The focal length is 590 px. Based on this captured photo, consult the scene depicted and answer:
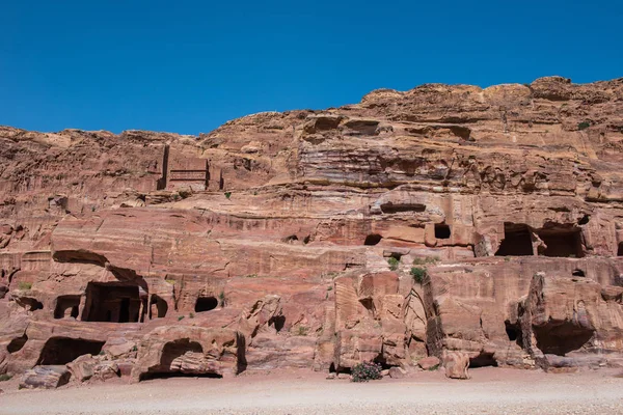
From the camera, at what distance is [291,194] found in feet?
118

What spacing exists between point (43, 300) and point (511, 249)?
26.0 meters

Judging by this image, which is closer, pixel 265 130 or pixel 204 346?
pixel 204 346

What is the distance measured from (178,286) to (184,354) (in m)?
6.74

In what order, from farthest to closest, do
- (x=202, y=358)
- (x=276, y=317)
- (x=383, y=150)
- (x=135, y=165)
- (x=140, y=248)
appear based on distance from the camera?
1. (x=135, y=165)
2. (x=383, y=150)
3. (x=140, y=248)
4. (x=276, y=317)
5. (x=202, y=358)

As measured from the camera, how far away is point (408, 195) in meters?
35.2

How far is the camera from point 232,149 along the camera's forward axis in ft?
195

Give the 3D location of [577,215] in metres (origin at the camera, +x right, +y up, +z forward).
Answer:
(15.13, -0.44, 33.31)

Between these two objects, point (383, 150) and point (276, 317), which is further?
point (383, 150)

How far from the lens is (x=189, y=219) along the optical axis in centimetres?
3272

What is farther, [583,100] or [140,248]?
[583,100]

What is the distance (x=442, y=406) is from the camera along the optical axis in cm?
1479

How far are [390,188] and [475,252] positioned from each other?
23.4 feet

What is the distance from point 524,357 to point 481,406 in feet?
25.6

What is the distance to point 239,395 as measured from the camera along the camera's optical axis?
58.9 ft

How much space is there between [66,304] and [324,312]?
13896mm

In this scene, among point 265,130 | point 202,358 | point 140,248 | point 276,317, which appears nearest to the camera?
point 202,358

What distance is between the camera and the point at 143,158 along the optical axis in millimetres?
54719

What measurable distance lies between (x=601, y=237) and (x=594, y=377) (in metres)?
16.0

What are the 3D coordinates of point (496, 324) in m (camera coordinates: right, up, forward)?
(7.32, -4.61, 23.14)

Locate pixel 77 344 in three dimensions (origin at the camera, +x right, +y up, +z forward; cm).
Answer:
(-1053, -619, 2638)

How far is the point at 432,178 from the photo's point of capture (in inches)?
1458

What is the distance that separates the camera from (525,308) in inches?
894
